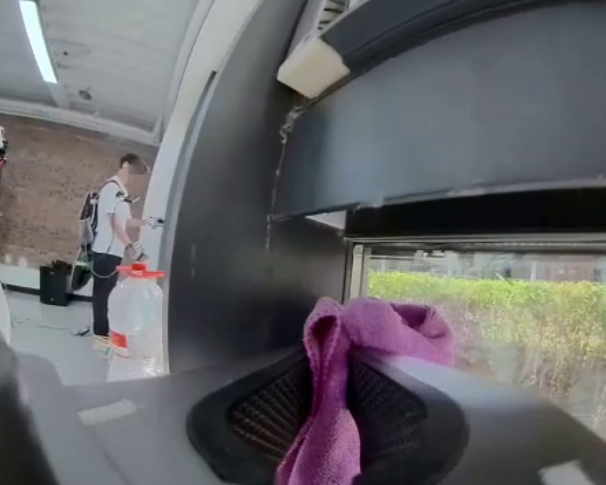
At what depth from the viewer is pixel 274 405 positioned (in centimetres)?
7.1

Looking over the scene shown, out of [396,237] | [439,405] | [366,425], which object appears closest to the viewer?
[439,405]

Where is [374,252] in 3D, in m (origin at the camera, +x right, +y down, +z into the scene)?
(0.057, 0.008, 0.160)

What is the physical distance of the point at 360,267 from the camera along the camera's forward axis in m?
0.165

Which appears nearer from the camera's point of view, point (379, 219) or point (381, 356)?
point (381, 356)

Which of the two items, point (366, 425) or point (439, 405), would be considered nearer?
point (439, 405)

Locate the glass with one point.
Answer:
(575, 322)

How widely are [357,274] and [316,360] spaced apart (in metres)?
0.088

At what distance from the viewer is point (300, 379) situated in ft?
0.286

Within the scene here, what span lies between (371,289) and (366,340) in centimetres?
7.6

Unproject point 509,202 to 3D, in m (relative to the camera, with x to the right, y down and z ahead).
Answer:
(0.097, -0.020, 0.070)

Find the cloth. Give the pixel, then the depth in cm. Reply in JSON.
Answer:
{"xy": [337, 414], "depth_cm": 8.9}

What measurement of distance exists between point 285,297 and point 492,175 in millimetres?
131

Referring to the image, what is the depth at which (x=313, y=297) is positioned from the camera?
151 millimetres

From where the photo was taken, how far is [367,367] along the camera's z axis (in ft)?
0.257

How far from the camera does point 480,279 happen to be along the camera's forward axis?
0.102 meters

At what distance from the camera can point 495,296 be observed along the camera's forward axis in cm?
9.5

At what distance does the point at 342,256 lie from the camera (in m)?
0.163

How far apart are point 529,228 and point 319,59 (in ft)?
0.465
